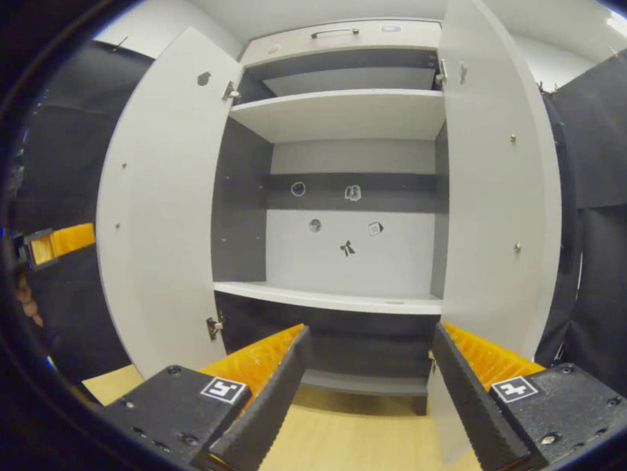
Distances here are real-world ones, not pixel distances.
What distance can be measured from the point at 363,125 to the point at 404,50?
0.800ft

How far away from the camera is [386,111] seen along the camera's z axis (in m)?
0.45

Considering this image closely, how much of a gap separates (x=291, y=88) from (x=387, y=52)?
309 mm

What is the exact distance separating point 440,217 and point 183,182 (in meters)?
0.57

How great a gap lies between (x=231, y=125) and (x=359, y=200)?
406 mm

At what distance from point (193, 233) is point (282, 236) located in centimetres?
31.5

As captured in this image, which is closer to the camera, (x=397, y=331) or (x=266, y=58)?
(x=266, y=58)

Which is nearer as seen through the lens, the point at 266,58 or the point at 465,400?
the point at 465,400

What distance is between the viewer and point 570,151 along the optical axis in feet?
1.88

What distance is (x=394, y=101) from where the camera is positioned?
0.40 metres

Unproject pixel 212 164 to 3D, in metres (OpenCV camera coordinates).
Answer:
(-0.232, -0.173, 0.495)

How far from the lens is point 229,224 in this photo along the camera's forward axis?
580mm

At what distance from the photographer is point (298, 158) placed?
2.327 feet

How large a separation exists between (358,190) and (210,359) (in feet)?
2.06

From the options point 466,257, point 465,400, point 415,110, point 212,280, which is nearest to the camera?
point 465,400

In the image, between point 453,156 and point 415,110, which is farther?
point 415,110

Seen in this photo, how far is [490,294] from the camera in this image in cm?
17.1

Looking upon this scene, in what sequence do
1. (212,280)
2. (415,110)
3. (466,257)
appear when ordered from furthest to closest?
1. (212,280)
2. (415,110)
3. (466,257)

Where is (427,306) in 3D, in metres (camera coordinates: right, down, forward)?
(0.185, 0.138, 0.364)

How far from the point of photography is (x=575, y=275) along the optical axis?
1.877ft

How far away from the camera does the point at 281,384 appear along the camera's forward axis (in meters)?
0.10

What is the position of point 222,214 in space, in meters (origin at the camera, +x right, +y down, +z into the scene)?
(-0.216, -0.053, 0.554)

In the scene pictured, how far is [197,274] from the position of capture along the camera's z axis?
485 millimetres
